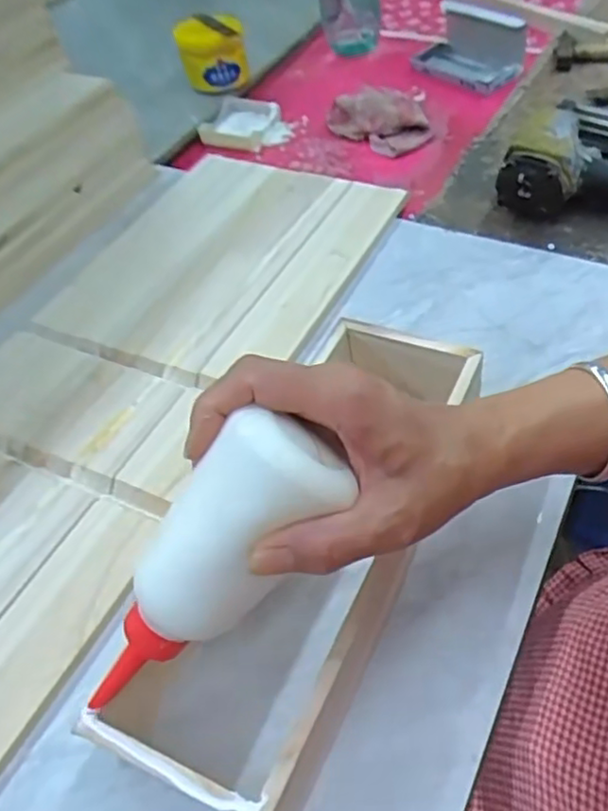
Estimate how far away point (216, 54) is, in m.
0.742
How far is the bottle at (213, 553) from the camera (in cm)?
26.8
